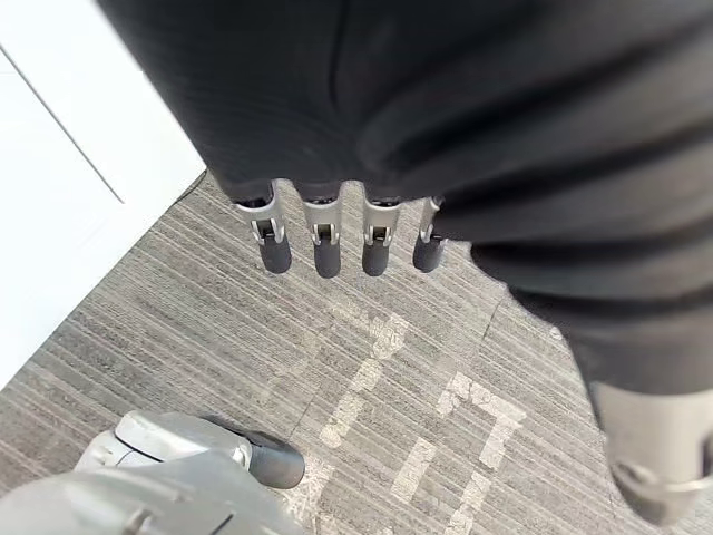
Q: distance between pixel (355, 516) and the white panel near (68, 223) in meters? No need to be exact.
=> About 0.58 meters.
